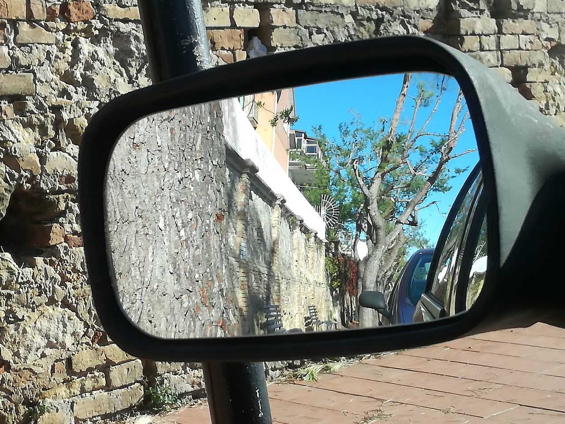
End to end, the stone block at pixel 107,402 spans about 26 centimetres.
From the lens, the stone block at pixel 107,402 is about 348 centimetres away.
